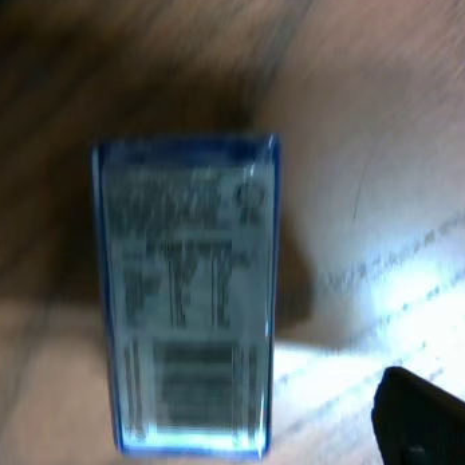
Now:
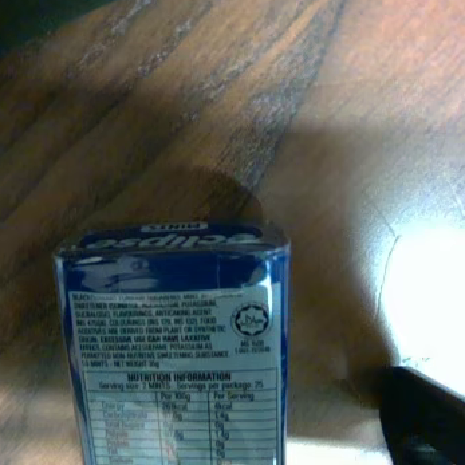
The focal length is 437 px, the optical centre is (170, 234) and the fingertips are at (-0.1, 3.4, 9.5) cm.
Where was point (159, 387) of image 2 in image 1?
[172, 255]
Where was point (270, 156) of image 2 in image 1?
[267, 79]
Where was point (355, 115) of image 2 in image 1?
[339, 45]
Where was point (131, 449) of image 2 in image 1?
[146, 311]
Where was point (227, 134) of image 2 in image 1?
[229, 63]
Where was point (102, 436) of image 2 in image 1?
[122, 299]
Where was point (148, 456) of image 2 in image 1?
[160, 318]
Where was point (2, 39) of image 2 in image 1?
out of view
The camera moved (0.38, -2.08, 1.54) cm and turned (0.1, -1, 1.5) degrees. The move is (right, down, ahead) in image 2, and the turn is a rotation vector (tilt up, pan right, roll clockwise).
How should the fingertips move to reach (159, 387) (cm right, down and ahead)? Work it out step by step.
Same point in image 1: (172, 255)
Lens distortion: small
With the camera's turn undone = (172, 255) rotated by (-0.1, 1, -1.5) degrees = (180, 256)
Disparity in y = 256 − 387 = -131 px
Pixels from centre = 256 − 234 = 22 px
Depth = (focal length × move down − pixels from centre × move ahead) / disparity = (437 × (-2.08) − 22 × 1.54) / (-131) = (-908.96 − 33.88) / (-131) = -942.84 / (-131) = 7.2 cm
Right of the camera = (x − centre x) × depth / focal length = (159 − 170) × 7.2 / 437 = -0.2 cm
Down from the camera = (y − centre y) × depth / focal length = (387 − 234) × 7.2 / 437 = 2.5 cm
From the fingertips = (right, down, depth) − fingertips = (-0.2, 2.5, 7.2) − (-0.1, 3.4, 9.5) = (-0.1, -0.9, -2.3) cm
Between the fingers? maybe
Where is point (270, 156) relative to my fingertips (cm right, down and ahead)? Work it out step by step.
Same point in image 1: (267, 79)
Lens distortion: small
With the camera's turn undone = (267, 79) rotated by (-0.1, 1, -1.5) degrees = (271, 77)
Disparity in y = 77 − 156 = -79 px
Pixels from centre = 77 − 234 = -157 px
Depth = (focal length × move down − pixels from centre × move ahead) / disparity = (437 × (-2.08) − (-157) × 1.54) / (-79) = (-908.96 − (-241.78)) / (-79) = -667.18 / (-79) = 8.4 cm
Right of the camera = (x − centre x) × depth / focal length = (270 − 170) × 8.4 / 437 = 1.9 cm
Down from the camera = (y − centre y) × depth / focal length = (156 − 234) × 8.4 / 437 = -1.5 cm
From the fingertips = (right, down, depth) − fingertips = (1.9, -1.5, 8.4) − (-0.1, 3.4, 9.5) = (2.0, -4.9, -1.1) cm
Between the fingers? no
